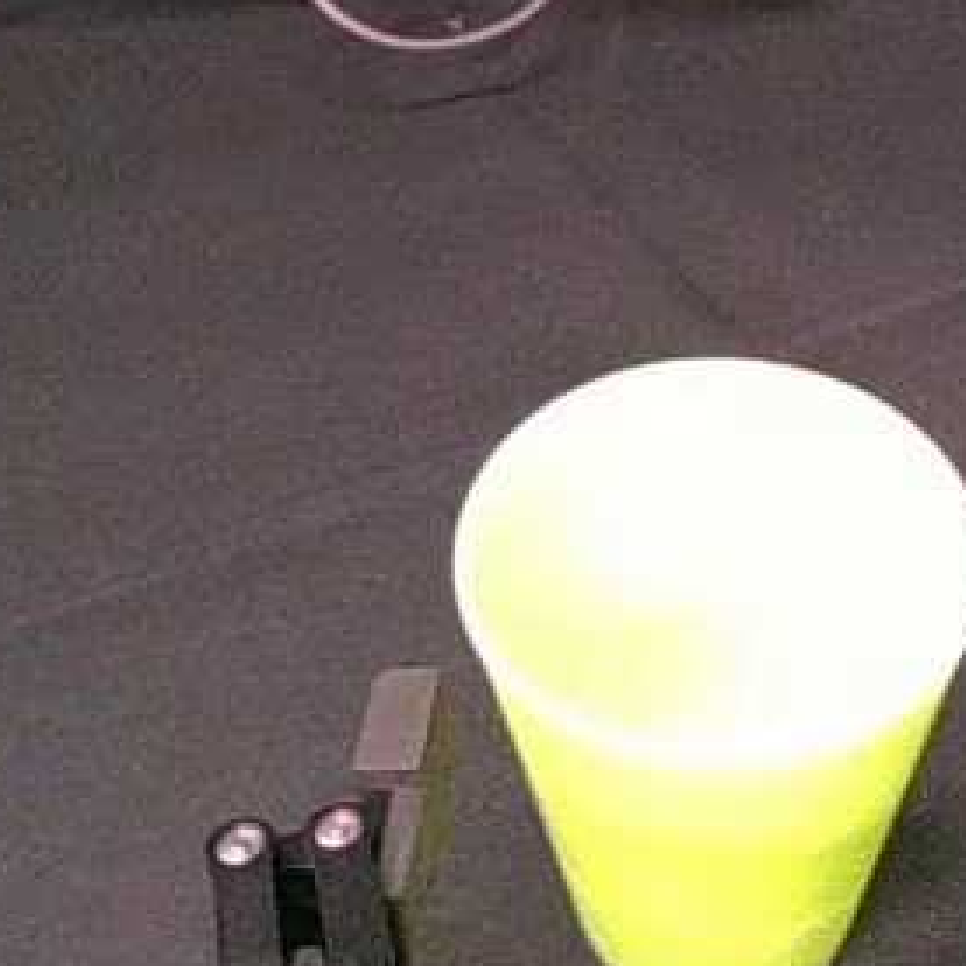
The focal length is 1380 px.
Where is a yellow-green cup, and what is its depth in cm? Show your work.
Location: (719, 565)
Edge pixels: (644, 370), (854, 911)
Size in pixels = sqrt((854 - 644)**2 + (911 - 370)**2) = 580 px
Actual size ~ 7.8 cm
Distance from the camera = focal length * actual size / size in pixels = 1380 * 7.8 / 580 = 18.6 cm
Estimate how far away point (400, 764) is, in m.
0.16
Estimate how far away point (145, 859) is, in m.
0.22
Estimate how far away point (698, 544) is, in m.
0.20
